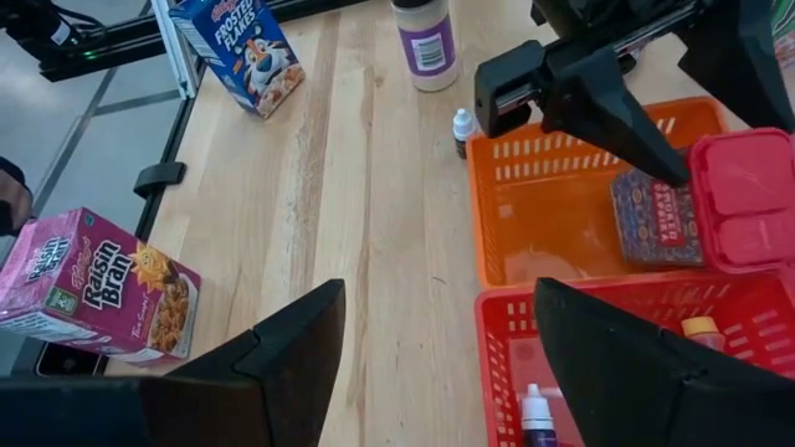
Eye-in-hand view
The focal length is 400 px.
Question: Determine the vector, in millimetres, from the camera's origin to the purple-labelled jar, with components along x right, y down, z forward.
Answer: (21, -158, 349)

